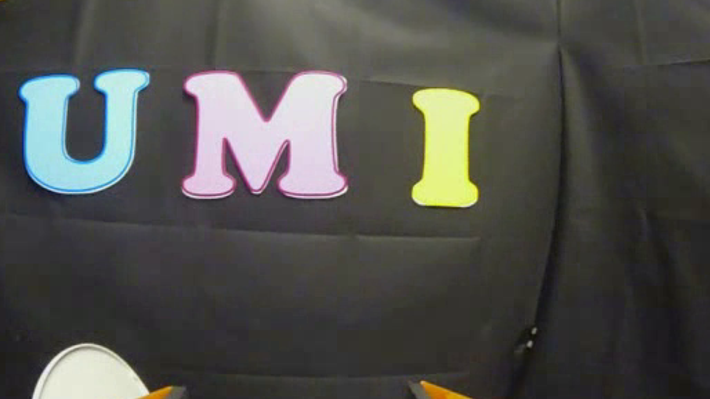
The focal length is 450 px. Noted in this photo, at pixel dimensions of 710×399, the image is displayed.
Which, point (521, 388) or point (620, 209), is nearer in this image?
point (620, 209)

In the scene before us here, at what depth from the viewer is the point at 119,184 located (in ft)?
2.942

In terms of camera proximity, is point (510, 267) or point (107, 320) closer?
point (107, 320)

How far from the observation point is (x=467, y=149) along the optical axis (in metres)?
1.037

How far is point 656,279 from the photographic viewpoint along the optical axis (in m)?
0.816

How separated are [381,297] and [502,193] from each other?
1.344 ft

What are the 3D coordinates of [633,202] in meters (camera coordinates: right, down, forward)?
(0.656, 0.010, 0.891)

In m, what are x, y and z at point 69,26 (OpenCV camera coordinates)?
(-0.690, -0.494, 0.848)

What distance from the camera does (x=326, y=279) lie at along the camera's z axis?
0.993 meters

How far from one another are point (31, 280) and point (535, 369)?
1.374 meters

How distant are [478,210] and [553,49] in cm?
56.2

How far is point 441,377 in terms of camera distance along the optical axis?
107.3 cm

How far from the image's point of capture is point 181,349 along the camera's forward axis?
944 mm

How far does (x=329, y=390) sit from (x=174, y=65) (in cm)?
97.0

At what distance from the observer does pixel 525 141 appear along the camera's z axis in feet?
3.491

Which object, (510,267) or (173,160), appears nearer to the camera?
(173,160)

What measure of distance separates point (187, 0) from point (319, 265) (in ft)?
2.580

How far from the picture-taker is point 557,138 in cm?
108.2

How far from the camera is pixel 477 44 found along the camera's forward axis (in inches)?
40.73

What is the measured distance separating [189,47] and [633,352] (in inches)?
52.29

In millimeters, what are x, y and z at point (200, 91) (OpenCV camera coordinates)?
(-338, -276, 921)
